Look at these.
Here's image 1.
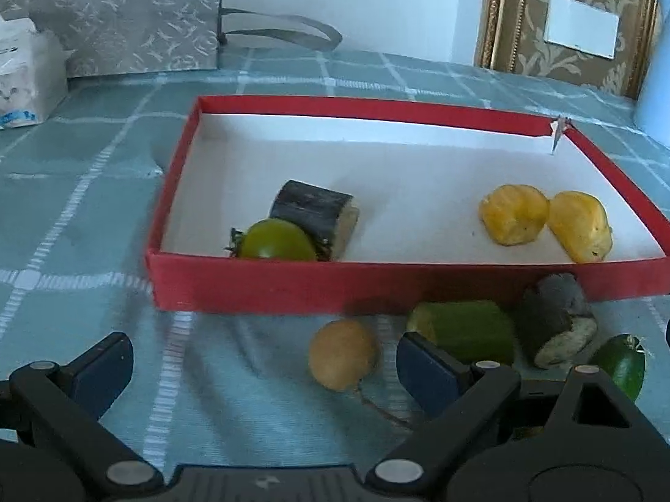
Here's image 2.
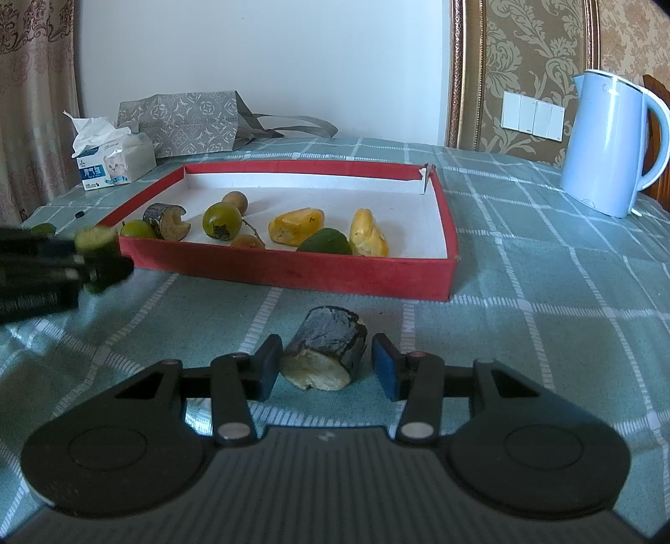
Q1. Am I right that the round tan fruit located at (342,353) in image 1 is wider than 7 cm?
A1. no

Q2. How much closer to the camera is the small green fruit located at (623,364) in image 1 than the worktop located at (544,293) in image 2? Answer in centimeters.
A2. 7.2 cm

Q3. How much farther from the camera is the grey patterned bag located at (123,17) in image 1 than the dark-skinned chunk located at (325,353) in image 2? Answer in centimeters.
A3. 33.3 cm

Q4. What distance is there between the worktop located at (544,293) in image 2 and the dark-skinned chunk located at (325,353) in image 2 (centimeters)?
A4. 19.7 cm

